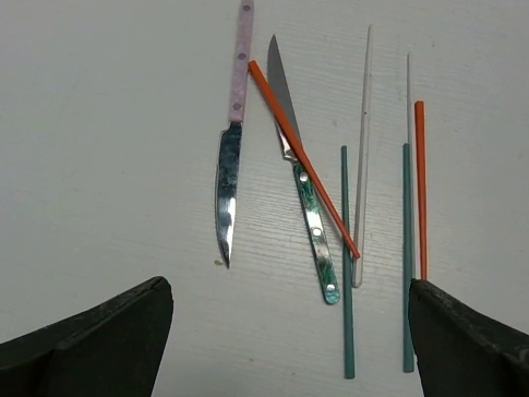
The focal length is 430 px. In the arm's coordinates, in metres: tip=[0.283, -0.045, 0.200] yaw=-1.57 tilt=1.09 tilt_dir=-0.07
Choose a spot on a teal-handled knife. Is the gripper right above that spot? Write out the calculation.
Teal-handled knife: pixel (274, 67)
Going straight down, the gripper lands at: (269, 309)
Error right in the image ≈ 0.001 m
Error up in the image ≈ 0.205 m
Image right, in the arm's axes = (cos(yaw), sin(yaw)) = (cos(-1.57), sin(-1.57)) = (0.001, -1.000)
Image up, in the arm's axes = (-sin(yaw), cos(yaw)) = (1.000, 0.001)
Move = error right × image right + error up × image up = 0.001 × (0.001, -1.000) + 0.205 × (1.000, 0.001) = (0.205, -0.001) m
New position = tip + move = (0.283, -0.045) + (0.205, -0.001) = (0.488, -0.046) m
Distance to move = √(0.205² + (-0.001)²) = 0.205 m
Lined up (within 0.02 m)? 0.205 ≥ 0.02, so no
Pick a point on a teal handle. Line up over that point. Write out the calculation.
Teal handle: pixel (305, 188)
Going straight down, the gripper lands at: (269, 309)
Error right in the image ≈ 0.028 m
Error up in the image ≈ 0.096 m
Image right, in the arm's axes = (cos(yaw), sin(yaw)) = (cos(-1.57), sin(-1.57)) = (0.001, -1.000)
Image up, in the arm's axes = (-sin(yaw), cos(yaw)) = (1.000, 0.001)
Move = error right × image right + error up × image up = 0.028 × (0.001, -1.000) + 0.096 × (1.000, 0.001) = (0.096, -0.028) m
New position = tip + move = (0.283, -0.045) + (0.096, -0.028) = (0.379, -0.073) m
Distance to move = √(0.096² + (-0.028)²) = 0.100 m
Lined up before moving (within 0.02 m)? 0.100 ≥ 0.02, so no
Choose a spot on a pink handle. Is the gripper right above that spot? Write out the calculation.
Pink handle: pixel (244, 26)
Going straight down, the gripper lands at: (269, 309)
Error right in the image ≈ -0.025 m
Error up in the image ≈ 0.241 m
Image right, in the arm's axes = (cos(yaw), sin(yaw)) = (cos(-1.57), sin(-1.57)) = (0.001, -1.000)
Image up, in the arm's axes = (-sin(yaw), cos(yaw)) = (1.000, 0.001)
Move = error right × image right + error up × image up = -0.025 × (0.001, -1.000) + 0.241 × (1.000, 0.001) = (0.241, 0.025) m
New position = tip + move = (0.283, -0.045) + (0.241, 0.025) = (0.524, -0.020) m
Distance to move = √(0.241² + 0.025²) = 0.242 m
Lined up (within 0.02 m)? 0.242 ≥ 0.02, so no
